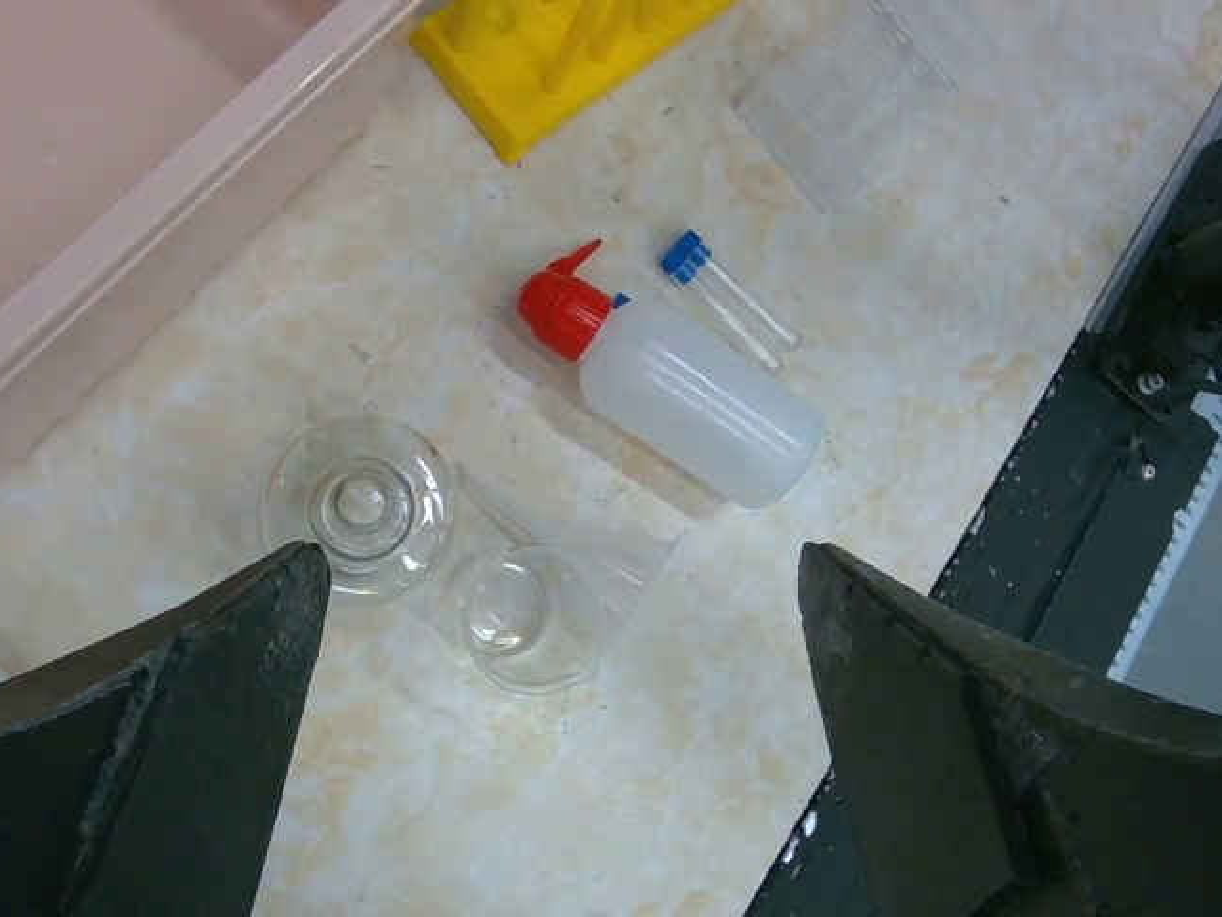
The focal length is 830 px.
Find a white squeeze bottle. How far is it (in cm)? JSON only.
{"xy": [667, 381], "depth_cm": 36.5}
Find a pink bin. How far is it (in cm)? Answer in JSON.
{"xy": [20, 157], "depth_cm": 34.8}
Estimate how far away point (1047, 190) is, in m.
0.497
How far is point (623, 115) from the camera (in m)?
0.428
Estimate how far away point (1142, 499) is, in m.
0.481
